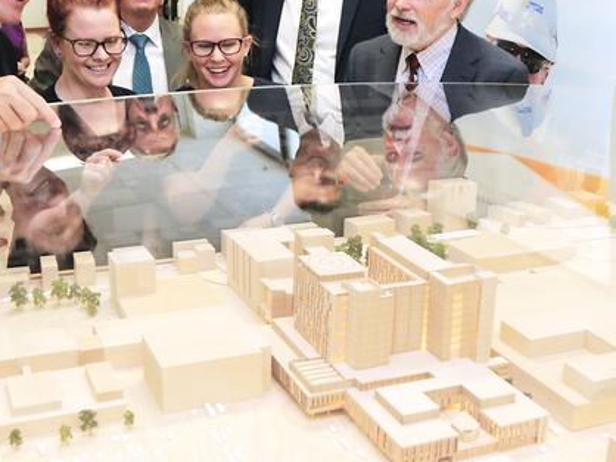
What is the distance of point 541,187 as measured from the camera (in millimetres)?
3418

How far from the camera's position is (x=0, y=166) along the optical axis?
2810 mm

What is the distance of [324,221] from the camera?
324 cm

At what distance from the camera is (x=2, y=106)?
277 cm

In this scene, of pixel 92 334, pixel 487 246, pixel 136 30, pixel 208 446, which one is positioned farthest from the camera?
pixel 136 30

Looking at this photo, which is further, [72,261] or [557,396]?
[72,261]

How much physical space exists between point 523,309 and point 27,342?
149cm

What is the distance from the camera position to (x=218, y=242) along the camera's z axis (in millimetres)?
3179

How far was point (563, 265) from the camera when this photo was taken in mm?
3030

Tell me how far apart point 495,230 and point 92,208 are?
57.0 inches

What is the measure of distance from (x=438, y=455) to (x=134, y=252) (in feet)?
4.27

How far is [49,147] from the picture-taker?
116 inches

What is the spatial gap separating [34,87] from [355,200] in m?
1.54

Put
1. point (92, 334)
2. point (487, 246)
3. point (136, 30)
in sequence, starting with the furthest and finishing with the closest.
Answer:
point (136, 30) > point (487, 246) > point (92, 334)

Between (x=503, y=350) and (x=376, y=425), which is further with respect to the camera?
(x=503, y=350)

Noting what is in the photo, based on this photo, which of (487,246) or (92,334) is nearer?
(92,334)

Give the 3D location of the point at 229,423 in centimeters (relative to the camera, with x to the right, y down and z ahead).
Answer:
(-20, 48, 222)

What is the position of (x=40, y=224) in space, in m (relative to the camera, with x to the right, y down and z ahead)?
(-0.90, -0.02, 2.92)

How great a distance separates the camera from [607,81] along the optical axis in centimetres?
489

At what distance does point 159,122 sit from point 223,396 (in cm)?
146

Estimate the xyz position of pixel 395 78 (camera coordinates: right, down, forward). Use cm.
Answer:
(42, -73, 417)

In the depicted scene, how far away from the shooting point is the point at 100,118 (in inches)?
131

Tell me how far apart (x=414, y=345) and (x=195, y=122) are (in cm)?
147
